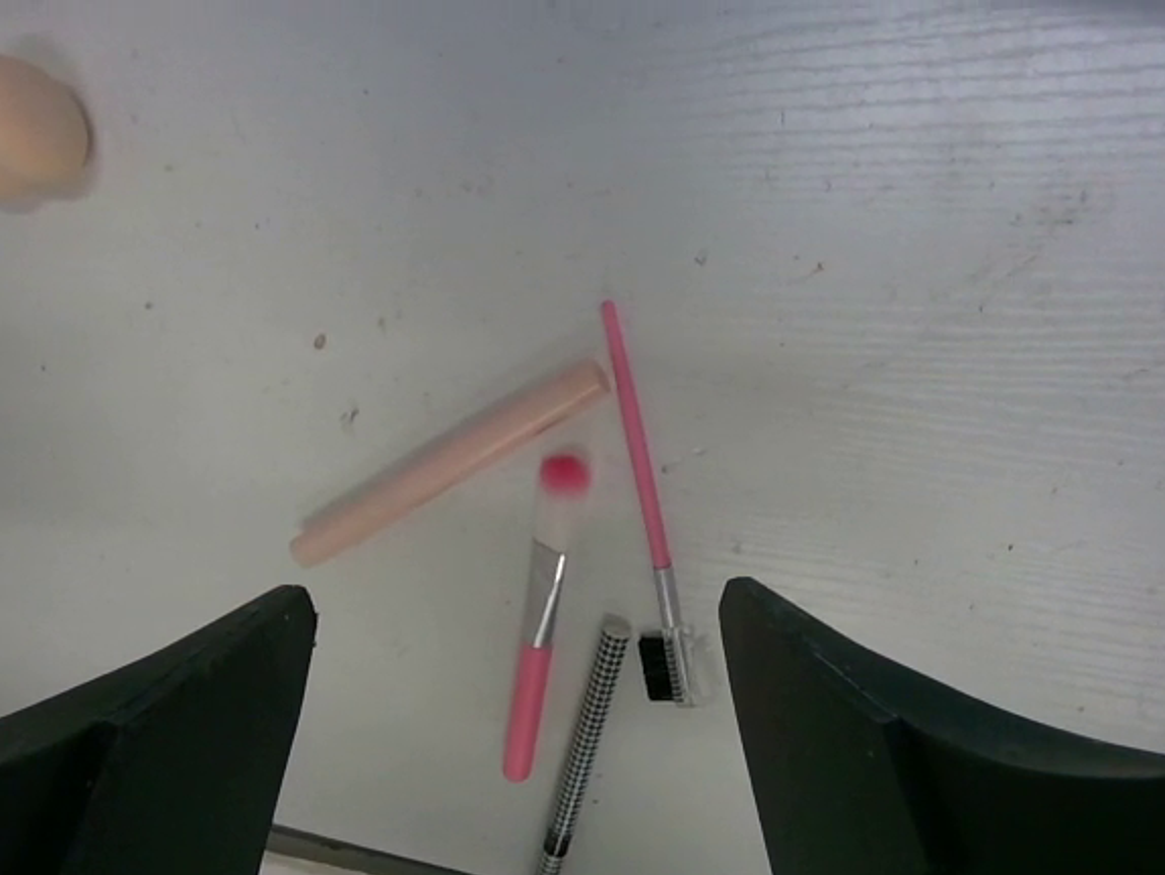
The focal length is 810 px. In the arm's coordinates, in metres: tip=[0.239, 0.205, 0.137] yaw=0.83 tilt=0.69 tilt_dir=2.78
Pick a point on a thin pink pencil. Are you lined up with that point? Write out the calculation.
Thin pink pencil: at (632, 417)
Going straight down, the gripper lands at: (632, 474)
Offset right in the picture: about 0.001 m
Offset up in the picture: about 0.018 m
Picture right, in the arm's axes = (cos(yaw), sin(yaw)) = (cos(0.83), sin(0.83)) = (0.675, 0.738)
Picture up, in the arm's axes = (-sin(yaw), cos(yaw)) = (-0.738, 0.675)
Move = offset right * picture right + offset up * picture up = 0.001 * (0.675, 0.738) + 0.018 * (-0.738, 0.675) = (-0.013, 0.013) m
Target = tip + move = (0.239, 0.205) + (-0.013, 0.013) = (0.226, 0.218) m
Length of the move = sqrt((-0.013)^2 + 0.013^2) = 0.018 m
Lined up (within 0.02 m)? 0.018 < 0.02, so yes
